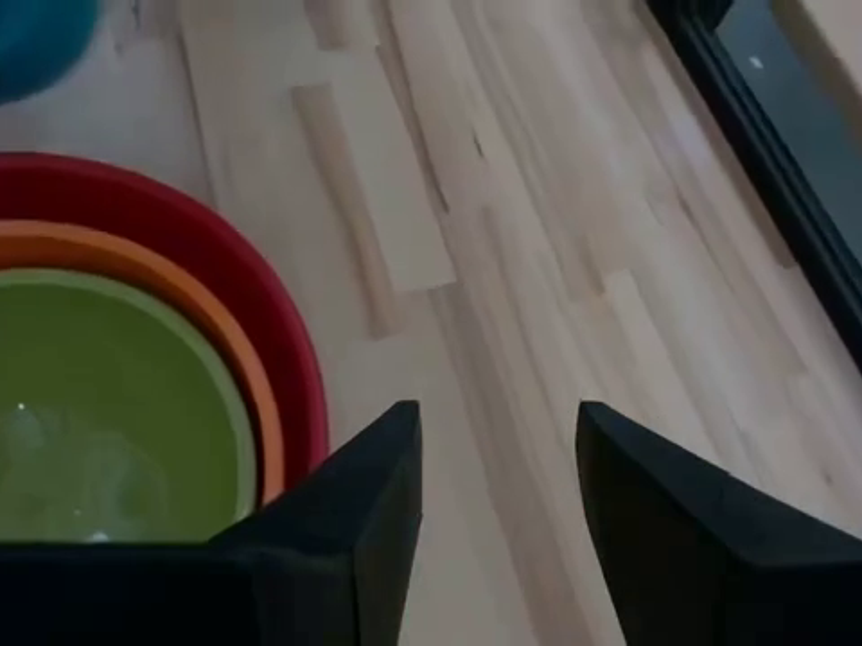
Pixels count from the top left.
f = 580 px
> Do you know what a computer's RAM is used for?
RAM temporarily holds the data and programs a computer is actively using so it can reach them quickly.
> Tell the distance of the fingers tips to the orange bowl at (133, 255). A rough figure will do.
approximately 21 cm
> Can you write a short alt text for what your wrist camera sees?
Nested colourful bowls on a wooden surface, seen past two dark gripper fingers.
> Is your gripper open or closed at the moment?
It's open.
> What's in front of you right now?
A stack of nested red, orange and green bowls sits on the left of a light wooden surface, with part of a blue object at the top left, a black-edged object at the top right, and my dark gripper fingers at the bottom.
